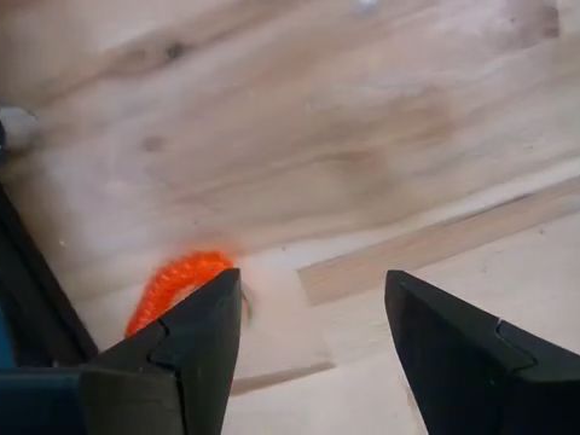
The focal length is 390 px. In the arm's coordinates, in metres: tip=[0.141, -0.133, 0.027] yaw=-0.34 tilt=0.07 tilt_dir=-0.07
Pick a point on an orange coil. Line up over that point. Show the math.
Orange coil: pixel (195, 267)
Where the gripper would land: (299, 251)
Error right in the image ≈ -0.035 m
Error up in the image ≈ -0.004 m
Image right, in the arm's axes = (cos(yaw), sin(yaw)) = (cos(-0.34), sin(-0.34)) = (0.943, -0.333)
Image up, in the arm's axes = (-sin(yaw), cos(yaw)) = (0.333, 0.943)
Move = error right × image right + error up × image up = -0.035 × (0.943, -0.333) + (-0.004) × (0.333, 0.943) = (-0.034, 0.008) m
Target = tip + move = (0.141, -0.133) + (-0.034, 0.008) = (0.107, -0.125) m
Length of the move = √((-0.034)² + 0.008²) = 0.035 m
Lined up already (within 0.02 m)? 0.035 ≥ 0.02, so no
